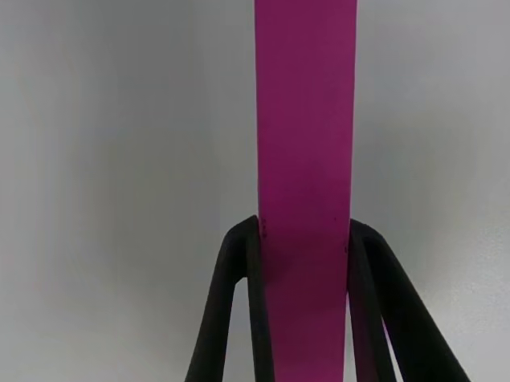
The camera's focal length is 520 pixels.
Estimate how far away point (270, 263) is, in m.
0.120
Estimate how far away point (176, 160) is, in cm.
15.8
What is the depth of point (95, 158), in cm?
16.0
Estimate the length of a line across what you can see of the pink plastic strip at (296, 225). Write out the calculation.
True size ≈ 2.0 cm
Opposite edges: (261, 225), (348, 225)
Apparent size = 348 − 261 = 87 px
